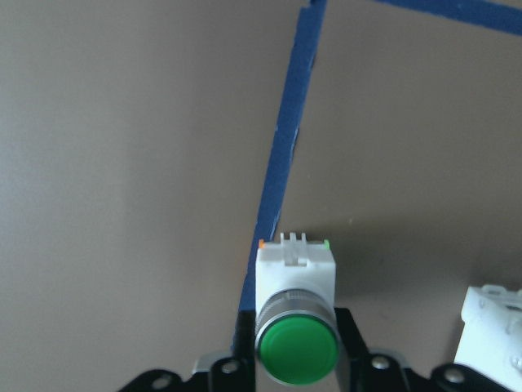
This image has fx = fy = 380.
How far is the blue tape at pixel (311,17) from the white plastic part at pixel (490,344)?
156 millimetres
